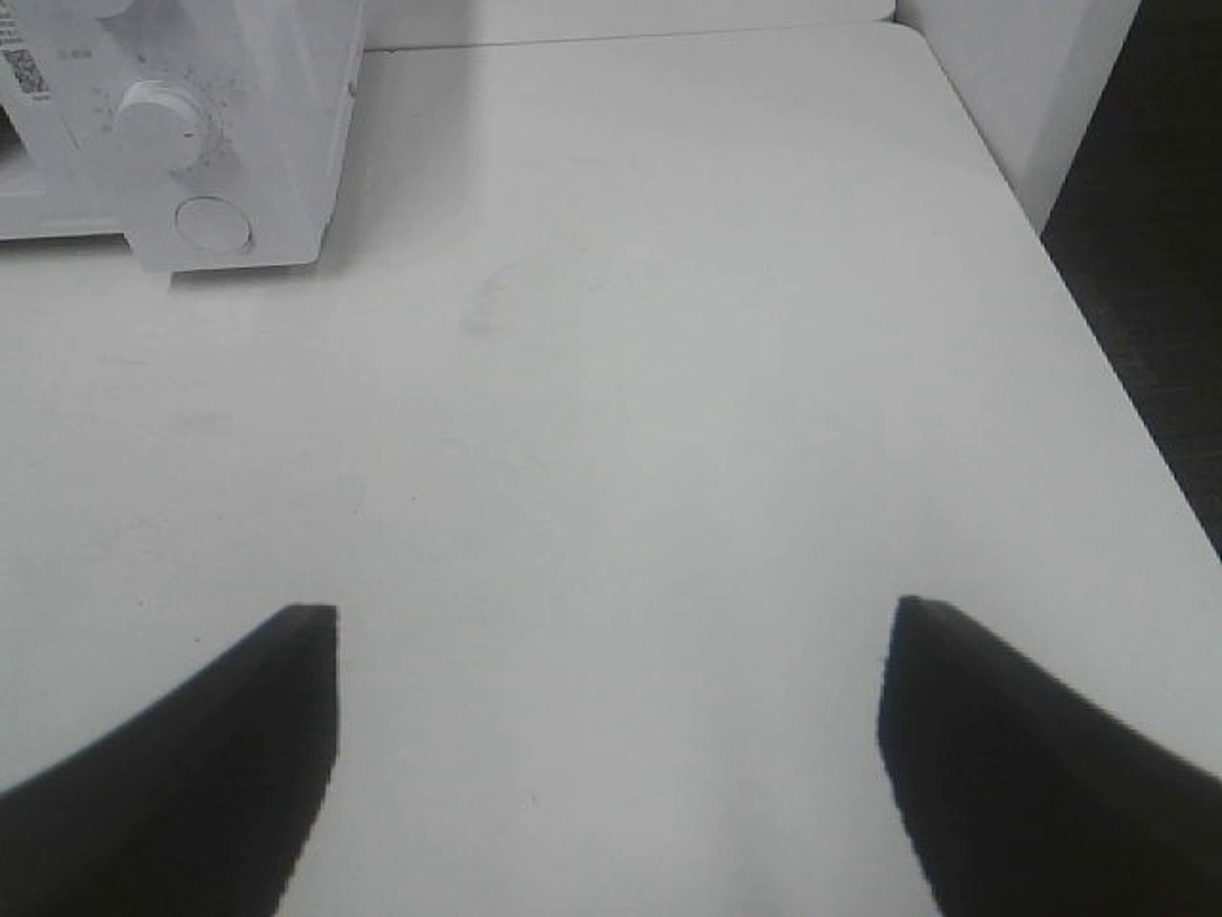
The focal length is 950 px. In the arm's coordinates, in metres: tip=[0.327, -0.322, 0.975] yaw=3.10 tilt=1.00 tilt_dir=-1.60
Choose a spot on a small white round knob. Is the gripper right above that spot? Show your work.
Small white round knob: at (163, 128)
Going straight down, the gripper lands: below the picture
Gap right in the picture ≈ -0.195 m
Gap up in the picture ≈ 0.313 m
Picture right, in the arm's axes = (cos(yaw), sin(yaw)) = (cos(3.10), sin(3.10)) = (-0.999, 0.042)
Picture up, in the arm's axes = (-sin(yaw), cos(yaw)) = (-0.042, -0.999)
Move = gap right × picture right + gap up × picture up = -0.195 × (-0.999, 0.042) + 0.313 × (-0.042, -0.999) = (0.182, -0.321) m
Target = tip + move = (0.327, -0.322) + (0.182, -0.321) = (0.509, -0.643) m
Distance to move = √(0.182² + (-0.321)²) = 0.369 m
Lined up (within 0.02 m)? 0.369 ≥ 0.02, so no
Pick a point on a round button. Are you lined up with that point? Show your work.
Round button: at (210, 224)
Going straight down, the gripper lands: below the picture
Gap right in the picture ≈ -0.200 m
Gap up in the picture ≈ 0.325 m
Picture right, in the arm's axes = (cos(yaw), sin(yaw)) = (cos(3.10), sin(3.10)) = (-0.999, 0.042)
Picture up, in the arm's axes = (-sin(yaw), cos(yaw)) = (-0.042, -0.999)
Move = gap right × picture right + gap up × picture up = -0.200 × (-0.999, 0.042) + 0.325 × (-0.042, -0.999) = (0.186, -0.333) m
Target = tip + move = (0.327, -0.322) + (0.186, -0.333) = (0.513, -0.655) m
Distance to move = √(0.186² + (-0.333)²) = 0.381 m
Lined up (within 0.02 m)? 0.381 ≥ 0.02, so no
